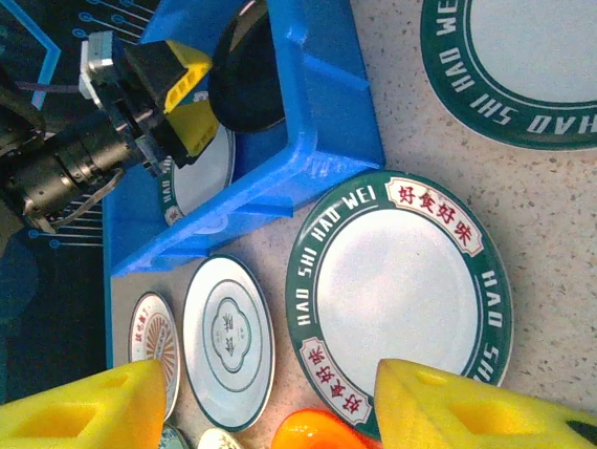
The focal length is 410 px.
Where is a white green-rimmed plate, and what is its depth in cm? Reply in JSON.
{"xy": [227, 333], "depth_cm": 44.3}
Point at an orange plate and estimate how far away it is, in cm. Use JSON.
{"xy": [314, 444], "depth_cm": 32.4}
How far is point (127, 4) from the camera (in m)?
0.55
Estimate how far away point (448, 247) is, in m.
0.25
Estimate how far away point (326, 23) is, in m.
0.29
